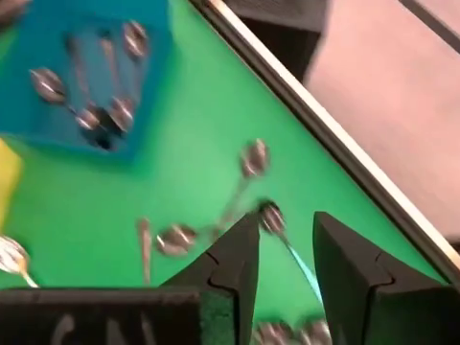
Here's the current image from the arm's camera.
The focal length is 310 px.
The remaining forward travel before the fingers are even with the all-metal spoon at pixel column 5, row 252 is 0.233 meters.
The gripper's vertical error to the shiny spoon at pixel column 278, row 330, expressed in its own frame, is 0.278 meters down.
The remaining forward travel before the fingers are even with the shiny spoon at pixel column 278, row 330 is 0.212 meters.
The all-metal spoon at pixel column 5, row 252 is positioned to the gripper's left.
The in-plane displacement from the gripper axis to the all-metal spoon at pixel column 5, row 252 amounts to 0.323 meters to the left and 0.175 meters down.
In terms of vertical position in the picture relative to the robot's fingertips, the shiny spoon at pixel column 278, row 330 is further down.
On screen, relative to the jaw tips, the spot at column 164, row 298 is lower.
